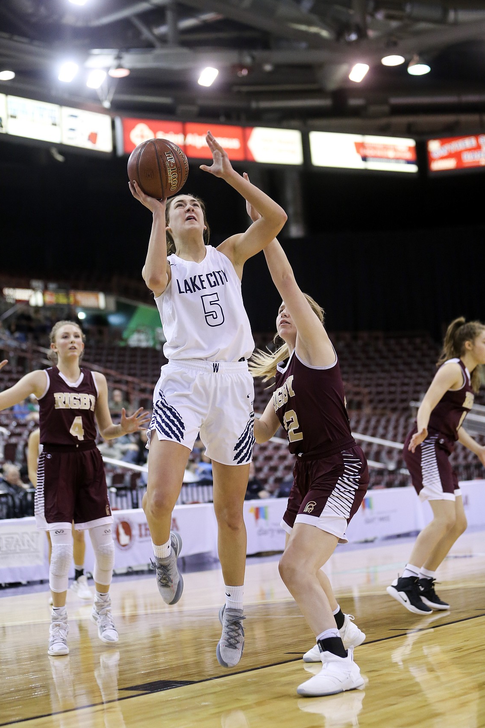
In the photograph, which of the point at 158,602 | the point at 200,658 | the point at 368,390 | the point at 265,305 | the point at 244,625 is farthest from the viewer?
the point at 265,305

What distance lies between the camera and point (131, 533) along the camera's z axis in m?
8.31

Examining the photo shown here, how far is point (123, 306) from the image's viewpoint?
21383 mm

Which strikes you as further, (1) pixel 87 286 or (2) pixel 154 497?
(1) pixel 87 286

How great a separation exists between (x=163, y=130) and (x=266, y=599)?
13174 millimetres

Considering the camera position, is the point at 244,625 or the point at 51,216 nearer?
the point at 244,625

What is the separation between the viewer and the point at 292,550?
3.10m

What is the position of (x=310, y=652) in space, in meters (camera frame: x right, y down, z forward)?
(0.32, 1.36, 3.53)

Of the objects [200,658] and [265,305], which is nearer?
[200,658]

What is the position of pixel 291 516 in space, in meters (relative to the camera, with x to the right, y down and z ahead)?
(0.24, 0.74, 3.62)

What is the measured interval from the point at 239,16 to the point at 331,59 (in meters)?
2.79

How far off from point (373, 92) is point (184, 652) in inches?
697

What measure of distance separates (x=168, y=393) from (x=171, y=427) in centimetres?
15

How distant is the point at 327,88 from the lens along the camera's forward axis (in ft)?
58.3

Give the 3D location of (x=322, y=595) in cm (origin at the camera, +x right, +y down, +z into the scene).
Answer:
(33, 94, 305)

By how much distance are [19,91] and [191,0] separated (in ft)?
13.9

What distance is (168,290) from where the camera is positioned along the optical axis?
3357 millimetres

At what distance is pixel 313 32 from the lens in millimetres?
14620

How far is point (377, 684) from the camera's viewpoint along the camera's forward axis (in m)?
3.00

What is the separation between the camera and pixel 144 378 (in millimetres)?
16897

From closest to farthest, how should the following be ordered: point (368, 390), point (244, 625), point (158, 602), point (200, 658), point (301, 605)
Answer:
1. point (301, 605)
2. point (200, 658)
3. point (244, 625)
4. point (158, 602)
5. point (368, 390)

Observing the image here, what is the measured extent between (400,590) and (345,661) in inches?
74.8

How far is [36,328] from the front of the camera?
663 inches
